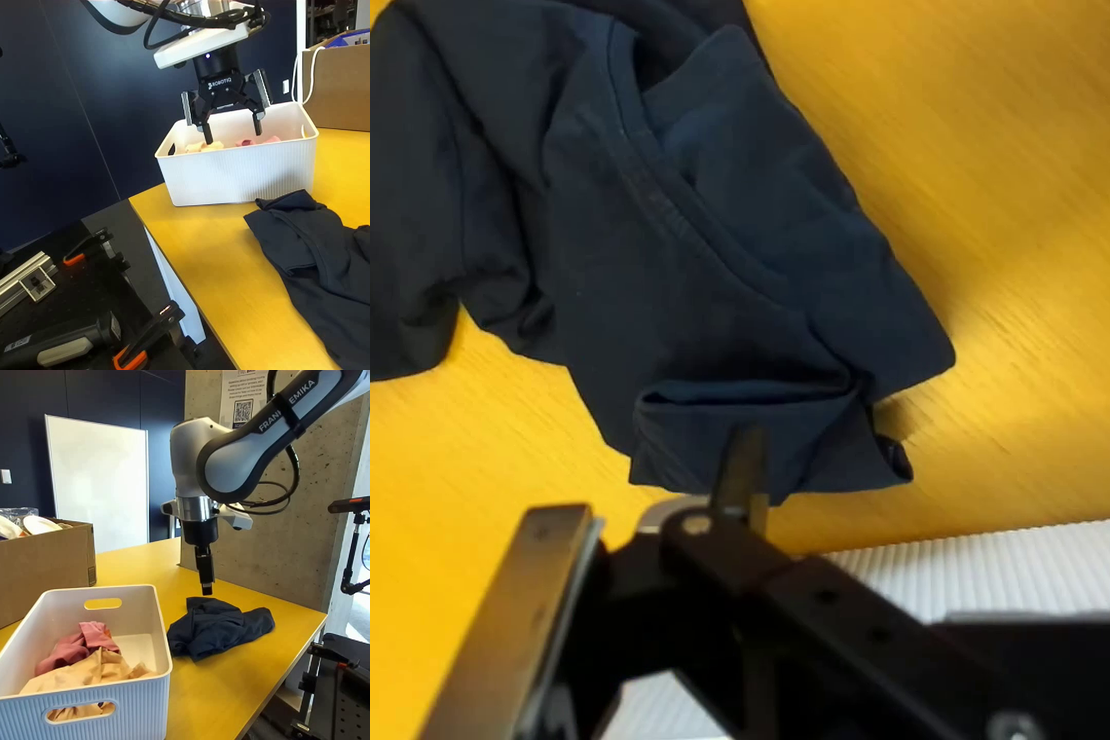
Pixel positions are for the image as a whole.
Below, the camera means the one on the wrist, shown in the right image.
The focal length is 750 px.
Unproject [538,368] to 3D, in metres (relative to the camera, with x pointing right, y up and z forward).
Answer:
(-0.109, 0.001, 0.432)

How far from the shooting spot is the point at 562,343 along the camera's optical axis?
0.38 meters

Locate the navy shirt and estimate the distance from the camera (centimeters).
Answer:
[674,307], 33.8 centimeters

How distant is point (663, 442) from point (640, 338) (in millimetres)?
49

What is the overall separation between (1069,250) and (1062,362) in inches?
2.20

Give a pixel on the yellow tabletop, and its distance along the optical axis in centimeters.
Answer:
(1108, 258), 34.7 centimeters

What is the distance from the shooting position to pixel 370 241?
0.39 m

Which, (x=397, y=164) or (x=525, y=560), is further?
(x=397, y=164)

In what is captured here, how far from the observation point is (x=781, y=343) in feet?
1.08

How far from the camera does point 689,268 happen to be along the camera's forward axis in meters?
0.33

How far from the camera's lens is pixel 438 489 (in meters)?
0.46

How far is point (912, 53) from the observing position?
354 millimetres

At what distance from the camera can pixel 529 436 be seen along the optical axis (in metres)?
0.44

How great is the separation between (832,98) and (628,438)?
0.645ft

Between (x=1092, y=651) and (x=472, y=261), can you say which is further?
(x=472, y=261)

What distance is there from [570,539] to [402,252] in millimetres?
310

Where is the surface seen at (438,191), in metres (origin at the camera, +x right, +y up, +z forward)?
(-0.135, 0.081, 0.365)

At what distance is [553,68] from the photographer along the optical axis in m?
0.35

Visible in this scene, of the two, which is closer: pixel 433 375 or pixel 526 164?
pixel 526 164
